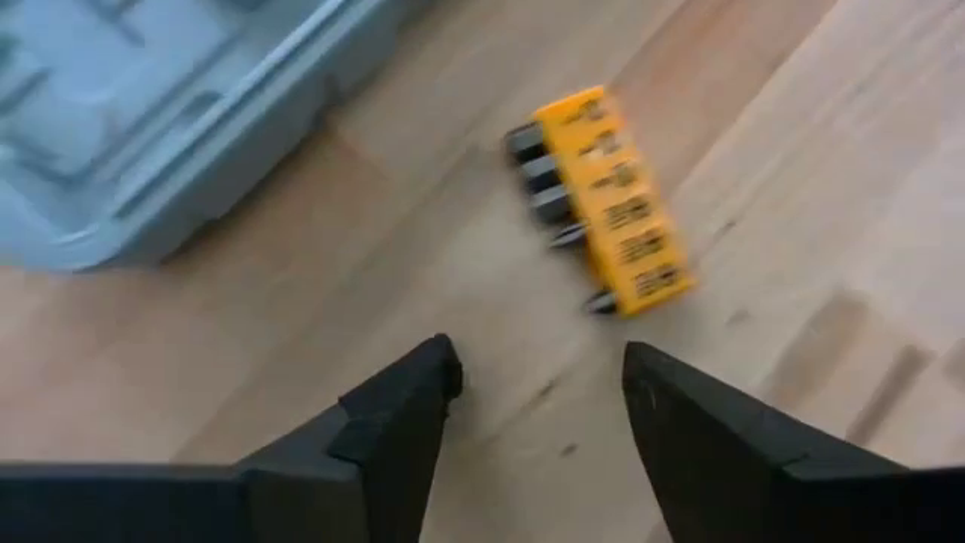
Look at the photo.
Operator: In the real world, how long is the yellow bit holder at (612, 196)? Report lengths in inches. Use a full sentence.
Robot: Taking its longest dimension, the yellow bit holder at (612, 196) measures about 1.9 inches.
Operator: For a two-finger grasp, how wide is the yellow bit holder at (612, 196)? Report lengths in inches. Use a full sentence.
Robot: The physical width of the yellow bit holder at (612, 196) comes out to 1.0 inches.
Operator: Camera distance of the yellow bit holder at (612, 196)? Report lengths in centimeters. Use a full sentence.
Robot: The camera is separated from the yellow bit holder at (612, 196) by 10.5 centimeters.
